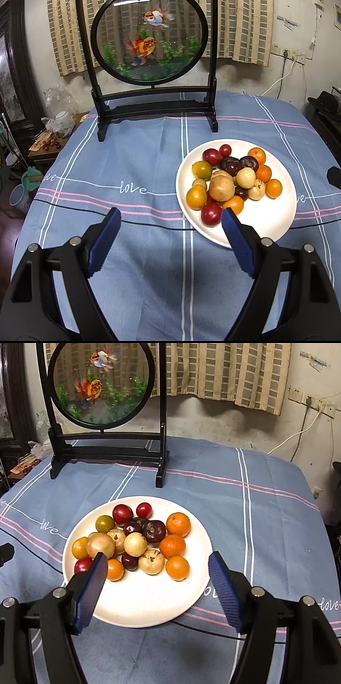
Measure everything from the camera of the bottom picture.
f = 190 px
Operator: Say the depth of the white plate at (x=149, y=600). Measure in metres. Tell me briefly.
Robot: In camera coordinates, the white plate at (x=149, y=600) has a depth of 0.267m.
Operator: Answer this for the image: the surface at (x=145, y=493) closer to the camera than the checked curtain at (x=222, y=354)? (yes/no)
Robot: Yes
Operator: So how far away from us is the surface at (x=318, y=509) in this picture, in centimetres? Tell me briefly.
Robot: Along the camera's viewing axis, the surface at (x=318, y=509) is 41.4cm out.
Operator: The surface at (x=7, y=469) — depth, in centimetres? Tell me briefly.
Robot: The camera is separated from the surface at (x=7, y=469) by 129.7cm.
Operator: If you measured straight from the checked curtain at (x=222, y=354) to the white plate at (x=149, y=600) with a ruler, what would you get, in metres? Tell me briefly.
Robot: distance from the checked curtain at (x=222, y=354) to the white plate at (x=149, y=600) is roughly 0.978m
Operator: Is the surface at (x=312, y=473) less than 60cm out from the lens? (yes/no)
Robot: No
